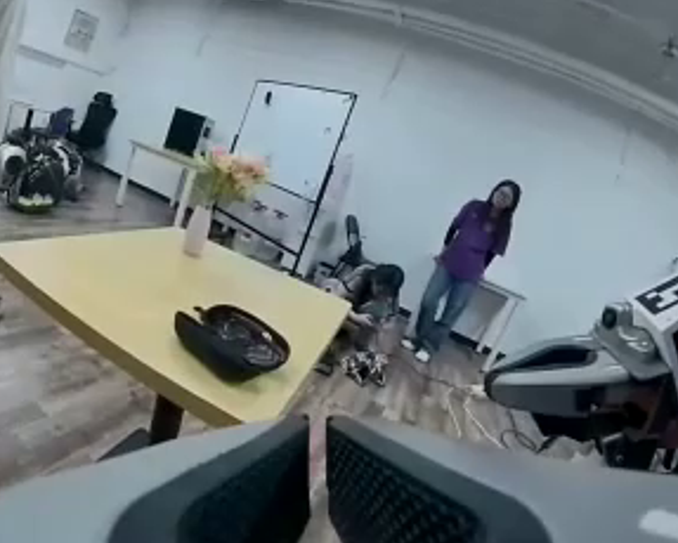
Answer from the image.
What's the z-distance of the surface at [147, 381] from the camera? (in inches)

Maybe 17.2 inches.

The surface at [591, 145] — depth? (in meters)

About 3.086 meters.

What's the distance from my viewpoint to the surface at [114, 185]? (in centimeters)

415.7 centimeters or so.

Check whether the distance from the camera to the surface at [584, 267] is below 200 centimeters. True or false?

false

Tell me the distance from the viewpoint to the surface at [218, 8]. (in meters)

About 3.949 meters.

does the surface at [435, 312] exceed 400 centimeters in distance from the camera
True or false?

false

